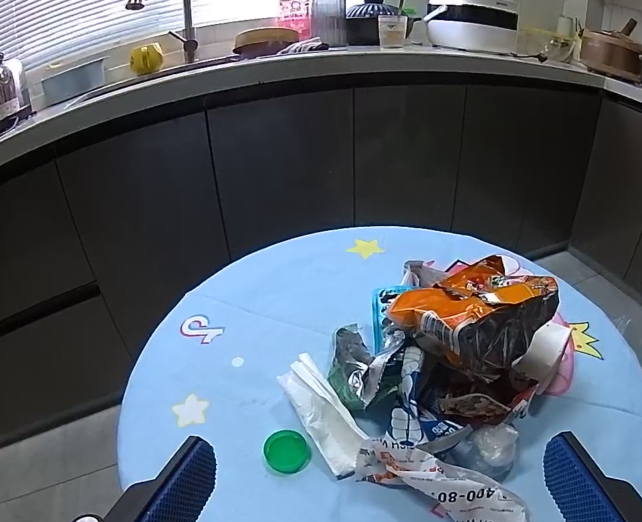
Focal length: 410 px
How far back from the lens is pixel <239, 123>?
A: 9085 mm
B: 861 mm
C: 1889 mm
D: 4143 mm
B
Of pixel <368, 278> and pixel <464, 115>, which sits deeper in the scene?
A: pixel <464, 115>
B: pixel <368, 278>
A
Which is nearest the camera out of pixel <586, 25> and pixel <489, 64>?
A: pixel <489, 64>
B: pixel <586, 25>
A
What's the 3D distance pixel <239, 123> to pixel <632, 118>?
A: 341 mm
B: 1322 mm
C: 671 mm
B
